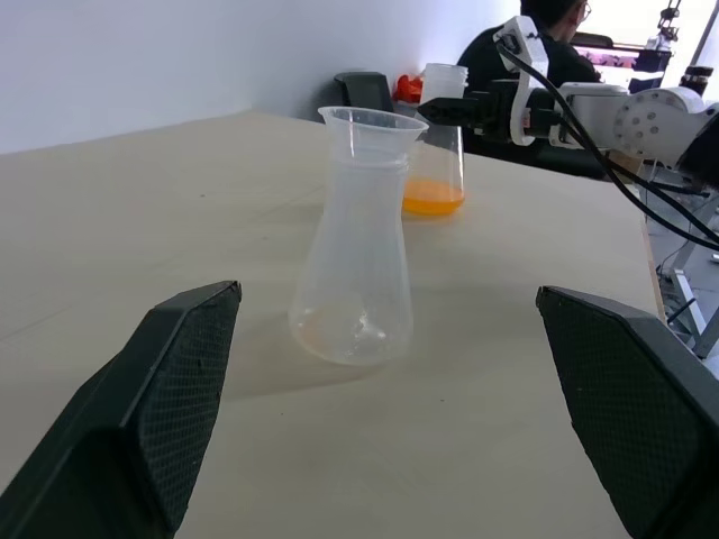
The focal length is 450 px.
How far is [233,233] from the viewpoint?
0.442 metres

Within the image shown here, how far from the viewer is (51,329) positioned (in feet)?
0.965

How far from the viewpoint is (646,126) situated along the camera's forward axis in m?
0.364

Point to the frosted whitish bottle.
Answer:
[362,241]

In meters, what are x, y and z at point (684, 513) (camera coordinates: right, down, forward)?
(0.045, 0.034, 0.061)

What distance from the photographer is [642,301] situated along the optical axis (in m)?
0.400

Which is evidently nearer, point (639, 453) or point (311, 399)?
point (639, 453)

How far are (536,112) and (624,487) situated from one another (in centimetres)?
39.5

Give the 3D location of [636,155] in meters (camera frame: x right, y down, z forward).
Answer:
(0.240, -0.100, 0.379)

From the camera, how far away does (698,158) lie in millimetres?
341

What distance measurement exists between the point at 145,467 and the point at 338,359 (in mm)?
229

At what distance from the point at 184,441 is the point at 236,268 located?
32.2 centimetres

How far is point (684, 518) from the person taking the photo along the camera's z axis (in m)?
0.061

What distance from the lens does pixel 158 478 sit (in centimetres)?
6.2

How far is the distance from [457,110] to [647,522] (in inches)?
16.87

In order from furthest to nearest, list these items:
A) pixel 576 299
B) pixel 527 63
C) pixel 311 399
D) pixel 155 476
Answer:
pixel 527 63
pixel 311 399
pixel 576 299
pixel 155 476

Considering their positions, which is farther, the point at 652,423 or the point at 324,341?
the point at 324,341

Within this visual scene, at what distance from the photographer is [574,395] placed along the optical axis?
0.087 m
